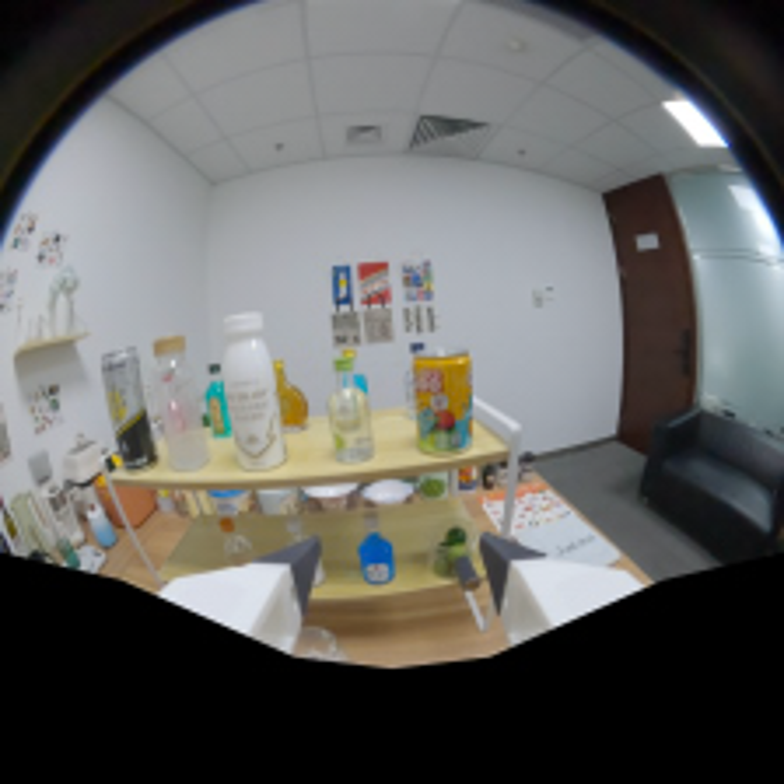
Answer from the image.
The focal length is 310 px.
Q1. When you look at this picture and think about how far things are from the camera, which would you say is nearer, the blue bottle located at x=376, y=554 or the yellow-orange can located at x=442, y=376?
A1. yellow-orange can

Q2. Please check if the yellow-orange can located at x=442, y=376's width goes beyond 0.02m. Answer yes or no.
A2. yes

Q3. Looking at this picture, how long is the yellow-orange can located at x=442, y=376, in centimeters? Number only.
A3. 9.2

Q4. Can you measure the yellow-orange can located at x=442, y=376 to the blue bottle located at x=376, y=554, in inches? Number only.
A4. 8.2

